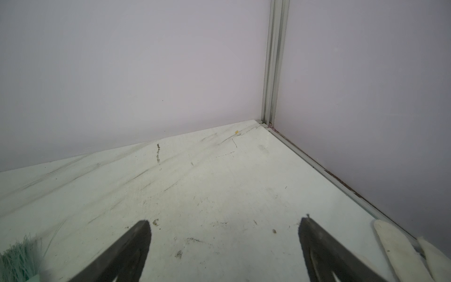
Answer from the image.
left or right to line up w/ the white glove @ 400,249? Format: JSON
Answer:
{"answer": "right"}
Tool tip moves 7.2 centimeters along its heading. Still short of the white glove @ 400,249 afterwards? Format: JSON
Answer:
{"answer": false}
